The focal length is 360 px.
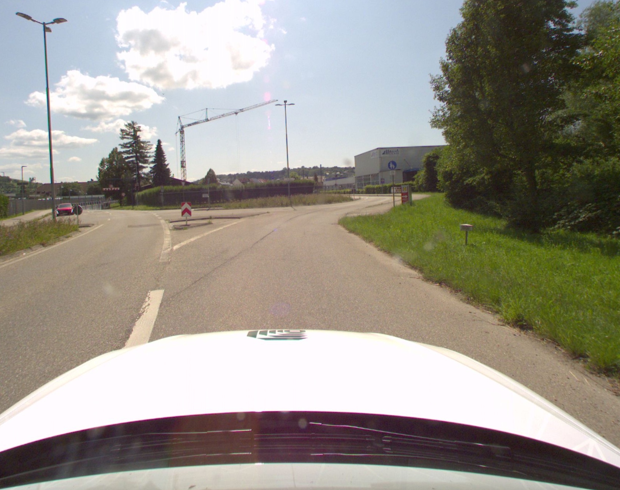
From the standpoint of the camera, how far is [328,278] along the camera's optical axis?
6.69 m

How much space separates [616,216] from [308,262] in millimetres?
12914

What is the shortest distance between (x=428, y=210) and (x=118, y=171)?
71124 millimetres

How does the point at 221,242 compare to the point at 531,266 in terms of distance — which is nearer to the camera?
the point at 531,266

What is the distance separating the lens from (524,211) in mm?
14044

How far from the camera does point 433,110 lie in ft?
49.8

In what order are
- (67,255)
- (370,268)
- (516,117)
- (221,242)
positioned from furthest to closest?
1. (516,117)
2. (221,242)
3. (67,255)
4. (370,268)

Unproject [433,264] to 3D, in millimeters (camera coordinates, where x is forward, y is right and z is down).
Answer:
(6938, 2202, 302)

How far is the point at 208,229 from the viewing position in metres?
16.8

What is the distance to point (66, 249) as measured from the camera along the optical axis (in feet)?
35.9

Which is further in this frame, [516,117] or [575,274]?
[516,117]

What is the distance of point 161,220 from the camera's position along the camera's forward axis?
23968 mm

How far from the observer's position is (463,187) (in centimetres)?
2633

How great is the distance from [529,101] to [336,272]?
376 inches

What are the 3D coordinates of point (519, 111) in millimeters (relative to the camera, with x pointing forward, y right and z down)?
(13503, 7579, -4894)

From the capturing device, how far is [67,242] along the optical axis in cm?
1274

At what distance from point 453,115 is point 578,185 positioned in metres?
6.22

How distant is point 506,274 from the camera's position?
6489mm

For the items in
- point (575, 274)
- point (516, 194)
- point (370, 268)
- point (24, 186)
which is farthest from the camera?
point (24, 186)

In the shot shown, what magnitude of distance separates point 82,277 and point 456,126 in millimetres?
13232

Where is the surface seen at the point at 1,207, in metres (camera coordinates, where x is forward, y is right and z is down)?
(32.28, -30.72, -3.54)

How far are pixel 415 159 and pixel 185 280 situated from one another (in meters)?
73.9

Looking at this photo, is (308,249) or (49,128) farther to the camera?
(49,128)
